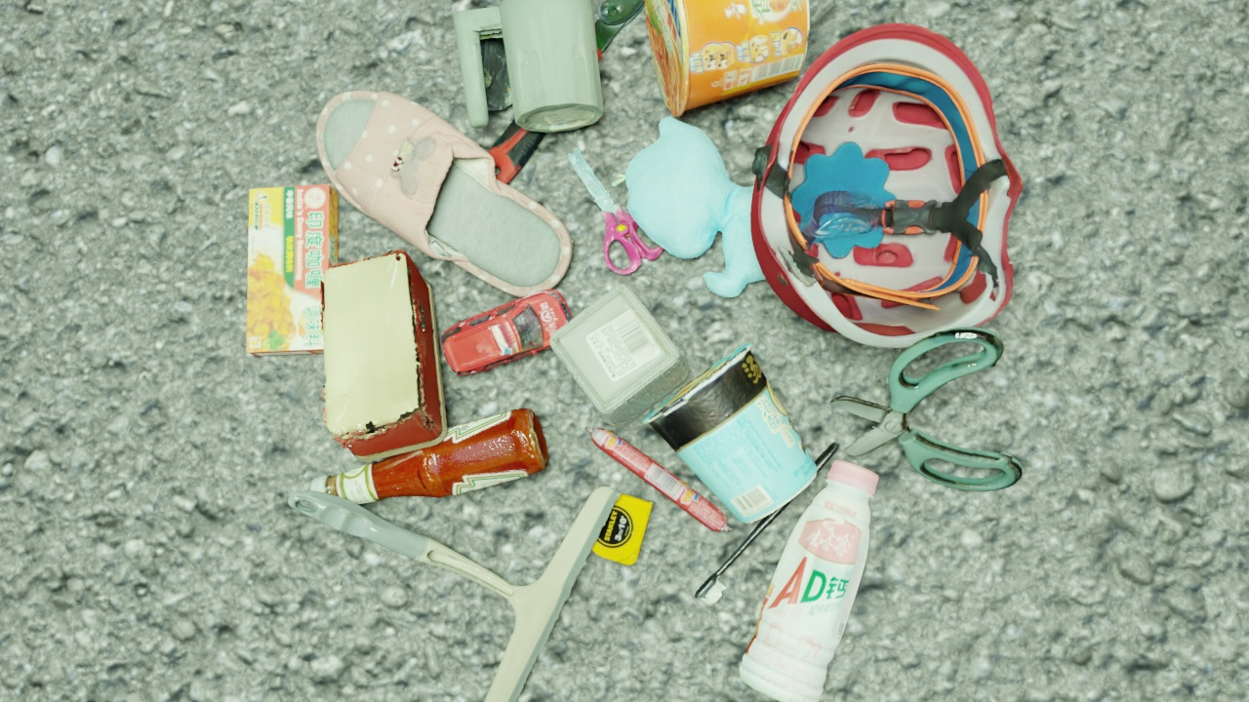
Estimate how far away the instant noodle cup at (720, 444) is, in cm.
74.2
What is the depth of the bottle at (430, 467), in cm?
77.9
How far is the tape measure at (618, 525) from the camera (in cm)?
77.2
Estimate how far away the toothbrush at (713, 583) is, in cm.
76.8
